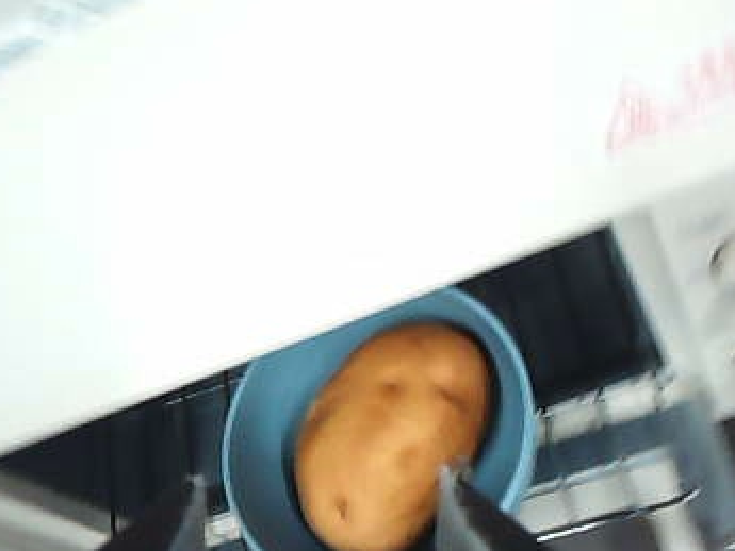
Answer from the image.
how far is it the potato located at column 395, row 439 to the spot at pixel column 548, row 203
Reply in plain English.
Roughly 10.5 cm in a straight line.
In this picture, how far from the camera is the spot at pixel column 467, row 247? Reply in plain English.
Estimated at 27.8 cm.
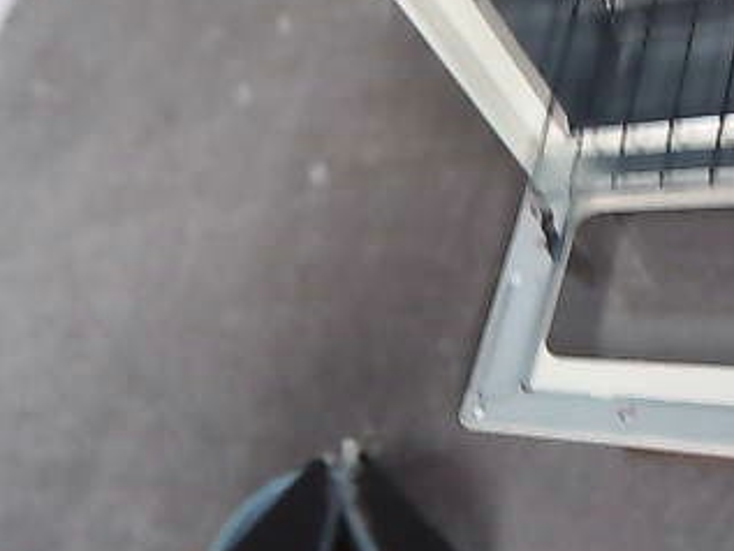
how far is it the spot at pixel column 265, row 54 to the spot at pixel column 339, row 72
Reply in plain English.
Roughly 8.9 cm in a straight line.
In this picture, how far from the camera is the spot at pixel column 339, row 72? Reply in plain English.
Estimated at 75.7 cm.
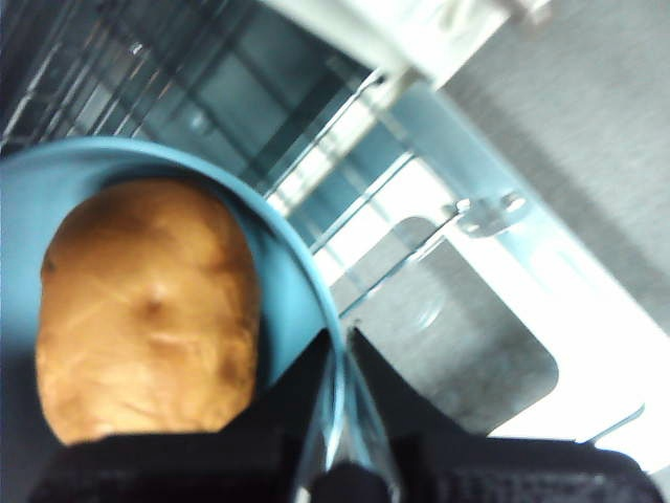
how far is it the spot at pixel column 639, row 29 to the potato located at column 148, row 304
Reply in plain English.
Roughly 20.5 cm in a straight line.
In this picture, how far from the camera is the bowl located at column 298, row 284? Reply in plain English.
Estimated at 14.8 cm.
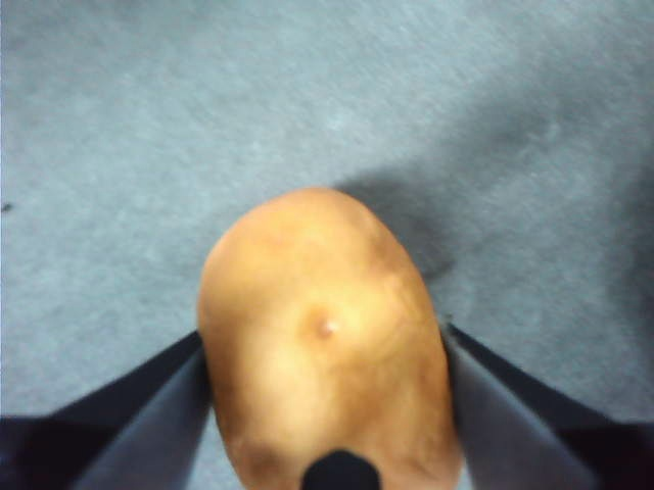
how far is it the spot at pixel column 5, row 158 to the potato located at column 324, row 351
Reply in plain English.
Roughly 11.6 cm in a straight line.
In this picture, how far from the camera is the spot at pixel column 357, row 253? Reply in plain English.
Estimated at 9.8 cm.
